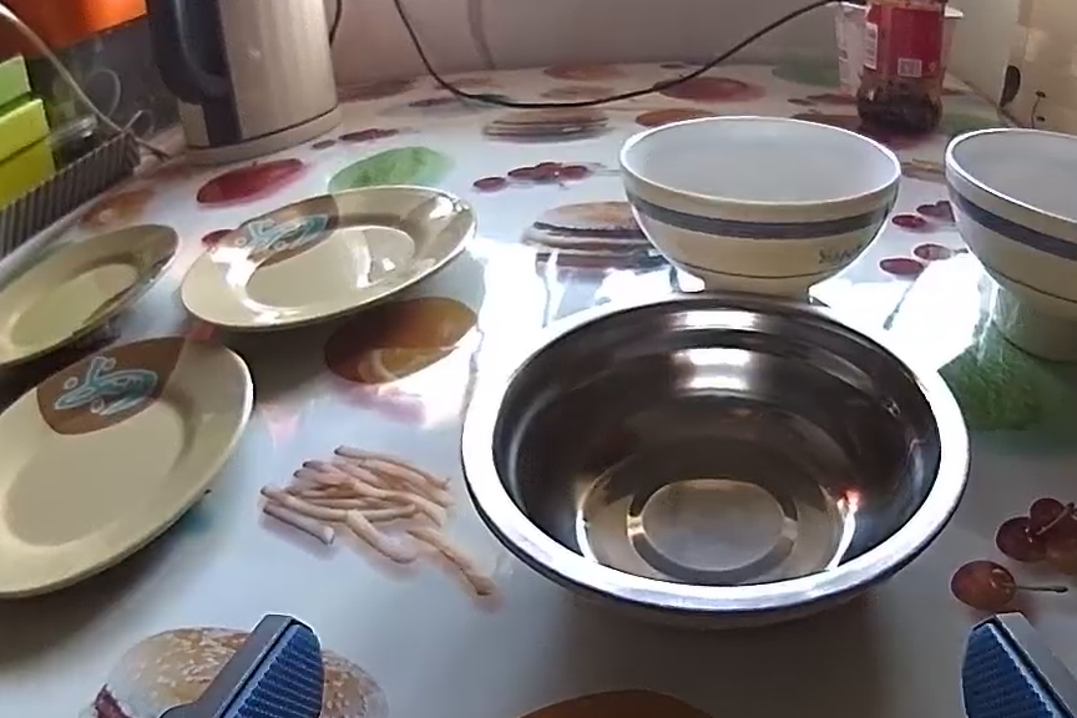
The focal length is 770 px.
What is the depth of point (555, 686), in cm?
17.6
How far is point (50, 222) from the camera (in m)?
0.500
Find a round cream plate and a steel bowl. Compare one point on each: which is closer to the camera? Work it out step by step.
Round cream plate: at (75, 291), depth ≈ 35.9 cm
Steel bowl: at (726, 459), depth ≈ 23.4 cm
Comparison: 23.4 < 35.9
Answer: steel bowl
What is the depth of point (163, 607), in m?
0.193
